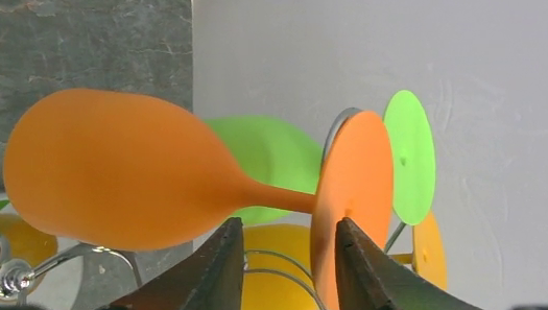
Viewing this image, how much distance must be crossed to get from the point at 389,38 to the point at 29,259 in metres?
0.44

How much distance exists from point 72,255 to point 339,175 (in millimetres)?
363

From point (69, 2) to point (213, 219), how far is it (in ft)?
1.20

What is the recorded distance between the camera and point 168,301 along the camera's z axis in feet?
0.26

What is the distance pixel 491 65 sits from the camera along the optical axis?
1.585 ft

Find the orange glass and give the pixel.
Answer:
(115,173)

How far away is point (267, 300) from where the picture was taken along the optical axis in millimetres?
333

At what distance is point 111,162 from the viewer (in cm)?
19.5

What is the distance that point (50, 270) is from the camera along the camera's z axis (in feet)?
1.32

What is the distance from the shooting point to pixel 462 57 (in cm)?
49.8

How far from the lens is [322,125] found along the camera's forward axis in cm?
57.3

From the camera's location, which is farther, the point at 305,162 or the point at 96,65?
the point at 96,65

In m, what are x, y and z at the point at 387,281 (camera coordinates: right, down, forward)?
(0.023, 0.026, 0.089)

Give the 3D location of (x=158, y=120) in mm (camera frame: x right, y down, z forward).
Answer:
(-51, -15, 205)

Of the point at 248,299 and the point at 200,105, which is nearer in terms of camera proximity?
the point at 248,299

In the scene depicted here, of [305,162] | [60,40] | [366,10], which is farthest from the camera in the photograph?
[366,10]

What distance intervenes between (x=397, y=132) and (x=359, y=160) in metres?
0.09

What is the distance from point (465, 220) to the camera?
19.11 inches
